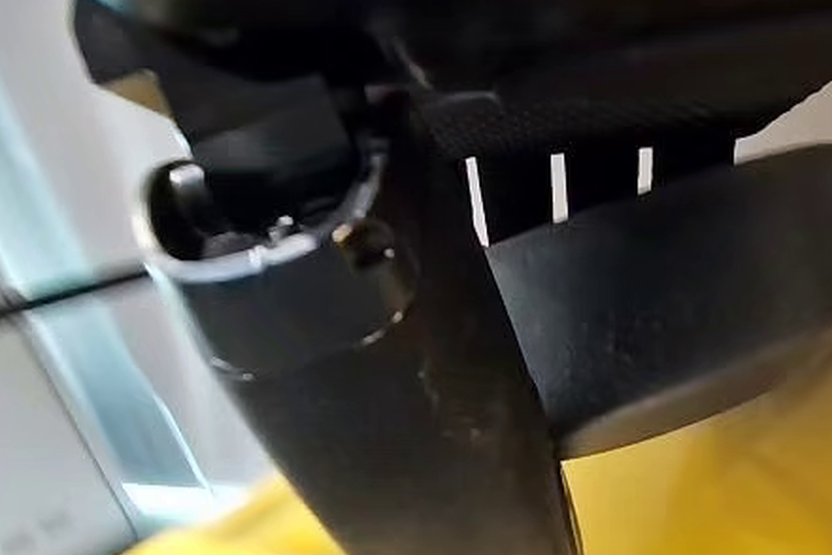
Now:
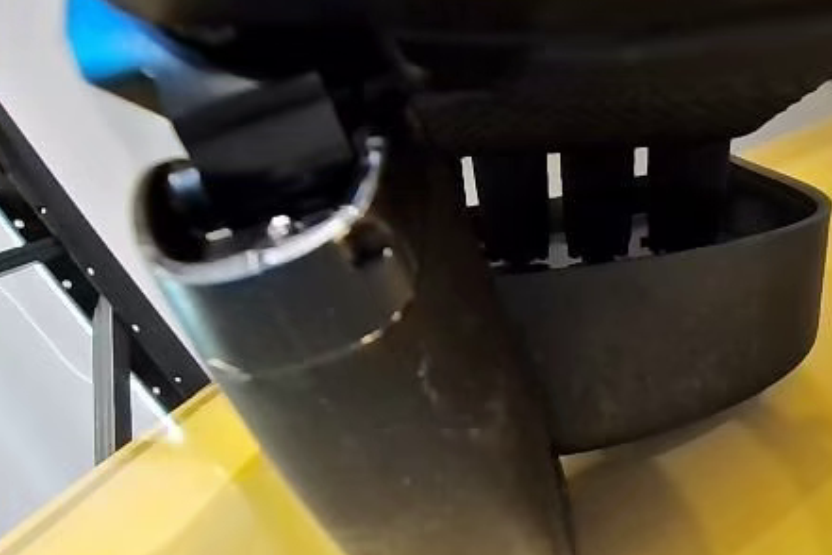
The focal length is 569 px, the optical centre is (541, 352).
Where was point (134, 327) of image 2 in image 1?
hidden
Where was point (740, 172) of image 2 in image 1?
on the gripper
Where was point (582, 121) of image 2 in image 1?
on the gripper
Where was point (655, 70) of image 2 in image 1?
on the gripper
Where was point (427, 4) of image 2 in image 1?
on the gripper
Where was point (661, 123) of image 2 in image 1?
on the gripper
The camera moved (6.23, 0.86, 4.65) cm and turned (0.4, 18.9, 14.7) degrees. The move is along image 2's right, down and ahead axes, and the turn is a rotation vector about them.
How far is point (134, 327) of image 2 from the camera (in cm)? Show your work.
In image 1: hidden, so can't triangulate
Estimated depth ~ 56.8 cm
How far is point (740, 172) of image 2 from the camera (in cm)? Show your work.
In image 1: it moves with the camera, so can't triangulate
Estimated depth ~ 11.6 cm
